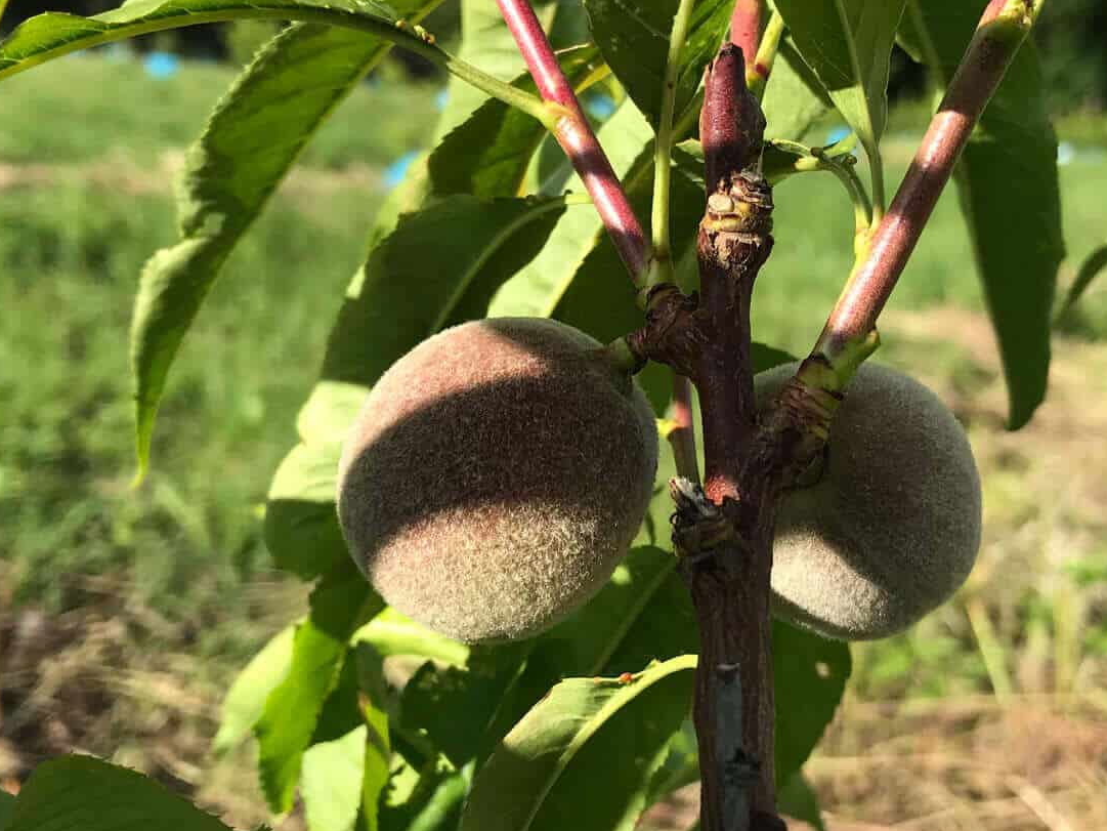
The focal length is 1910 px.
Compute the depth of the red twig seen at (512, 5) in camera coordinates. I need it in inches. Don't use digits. Nine inches
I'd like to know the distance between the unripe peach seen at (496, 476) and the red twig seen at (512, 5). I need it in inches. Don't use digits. Two inches
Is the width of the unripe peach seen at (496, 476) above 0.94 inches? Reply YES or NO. YES
